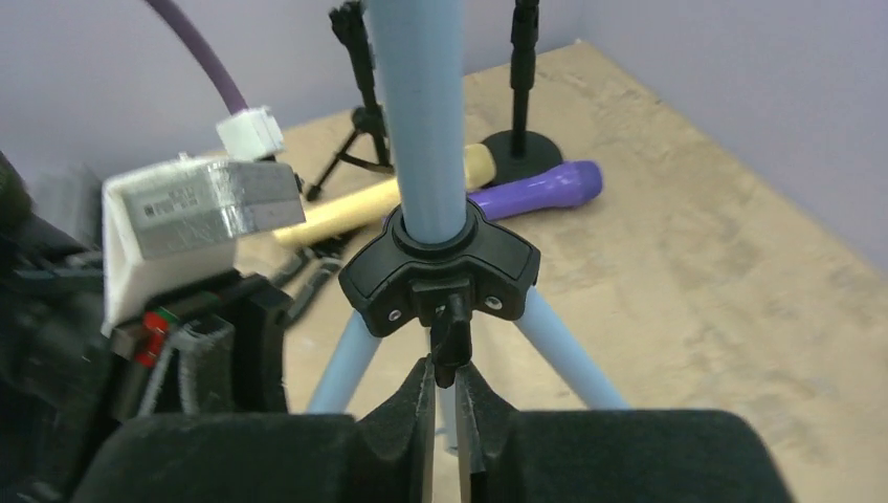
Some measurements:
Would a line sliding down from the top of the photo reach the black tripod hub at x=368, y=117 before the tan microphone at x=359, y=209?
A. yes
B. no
A
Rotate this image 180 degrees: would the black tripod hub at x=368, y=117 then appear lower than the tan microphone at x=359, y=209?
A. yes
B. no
A
